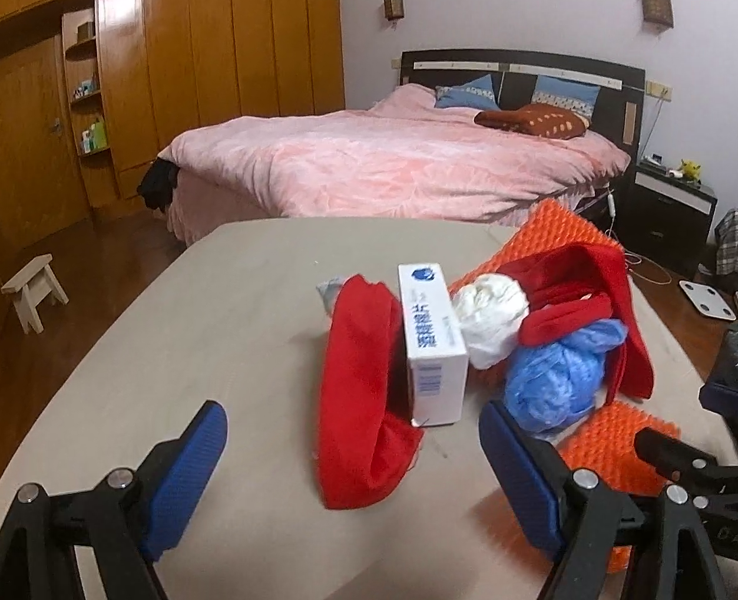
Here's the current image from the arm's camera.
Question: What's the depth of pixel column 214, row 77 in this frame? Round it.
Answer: 2.5 m

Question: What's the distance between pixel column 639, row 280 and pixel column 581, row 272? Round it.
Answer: 1.6 m

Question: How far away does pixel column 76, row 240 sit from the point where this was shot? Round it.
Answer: 2.2 m

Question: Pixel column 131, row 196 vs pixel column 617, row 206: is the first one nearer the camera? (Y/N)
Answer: N

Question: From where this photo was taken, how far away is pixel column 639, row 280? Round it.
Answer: 1.3 m

